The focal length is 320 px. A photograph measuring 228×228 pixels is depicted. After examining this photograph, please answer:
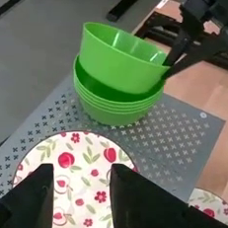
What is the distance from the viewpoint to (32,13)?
2.206m

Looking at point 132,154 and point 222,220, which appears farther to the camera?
point 222,220

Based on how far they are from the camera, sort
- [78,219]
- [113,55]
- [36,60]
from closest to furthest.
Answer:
[78,219] < [113,55] < [36,60]

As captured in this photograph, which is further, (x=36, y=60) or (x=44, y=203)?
(x=36, y=60)

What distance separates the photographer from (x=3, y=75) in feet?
5.921

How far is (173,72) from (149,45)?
2.98 inches

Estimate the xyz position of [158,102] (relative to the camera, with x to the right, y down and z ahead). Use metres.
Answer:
(0.061, -0.017, 0.487)

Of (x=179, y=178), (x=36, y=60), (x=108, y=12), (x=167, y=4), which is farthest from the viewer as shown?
(x=108, y=12)

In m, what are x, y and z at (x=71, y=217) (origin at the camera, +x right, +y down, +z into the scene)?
(-0.043, 0.105, 0.319)

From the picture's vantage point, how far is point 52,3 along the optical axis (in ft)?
7.578

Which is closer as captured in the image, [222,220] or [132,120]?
[132,120]

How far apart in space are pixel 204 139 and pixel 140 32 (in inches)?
16.72

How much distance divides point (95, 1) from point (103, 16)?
0.186 m

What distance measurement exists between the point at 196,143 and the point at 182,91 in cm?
29.3

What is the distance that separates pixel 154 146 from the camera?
438 mm

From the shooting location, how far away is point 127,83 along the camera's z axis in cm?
39.8

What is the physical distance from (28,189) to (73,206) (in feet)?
0.847

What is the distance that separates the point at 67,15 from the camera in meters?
2.244

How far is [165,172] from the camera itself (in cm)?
41.6

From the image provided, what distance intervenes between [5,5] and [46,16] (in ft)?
1.093

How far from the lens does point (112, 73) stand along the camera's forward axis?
0.392 metres

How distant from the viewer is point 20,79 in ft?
5.926

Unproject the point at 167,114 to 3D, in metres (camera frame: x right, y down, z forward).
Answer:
(0.072, 0.002, 0.475)
